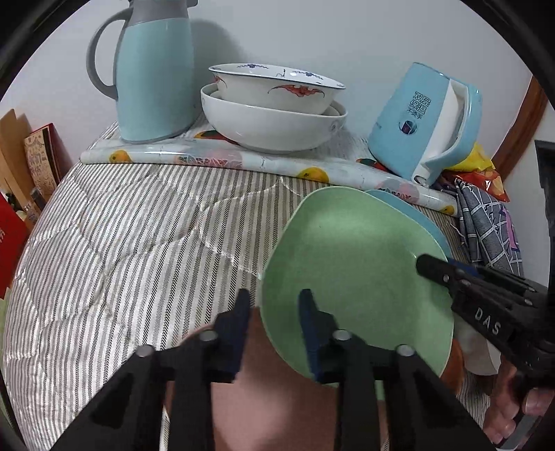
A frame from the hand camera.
How far off is the point at (165, 162) from whoever took this picture? Round it. Tell me briefly. Around 9 in.
Estimate depth: the light blue thermos jug at (156, 76). Round it. Tell me briefly. The light blue thermos jug at (156, 76) sits about 7 in away.
Which one is deeper in the image, the white bowl at (274, 129) or the pale green square plate at (347, 260)? Tell me briefly. The white bowl, it's more distant.
depth from camera for the point at (225, 101)
Round it. Tell me briefly. About 7 in.
Depth of the patterned bowl at (277, 86) from the viewer? Round it. Tell me briefly. Approximately 7 in.
In terms of distance from the camera, does the point at (303, 218) exceed the point at (207, 110)? no
Okay, the point at (158, 217) versus the point at (361, 246): which one's closer to the camera? Tell me briefly. The point at (361, 246) is closer.
